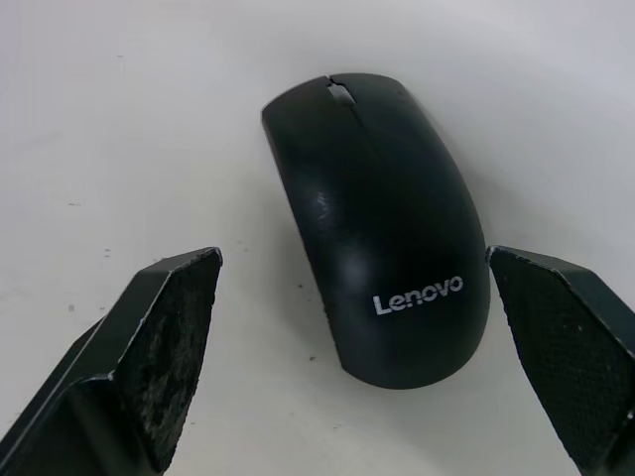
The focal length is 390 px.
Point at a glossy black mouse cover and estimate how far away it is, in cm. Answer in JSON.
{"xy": [382, 205], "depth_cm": 11.2}
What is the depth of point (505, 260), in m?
0.098
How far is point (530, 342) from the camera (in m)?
0.082
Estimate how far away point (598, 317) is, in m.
0.061
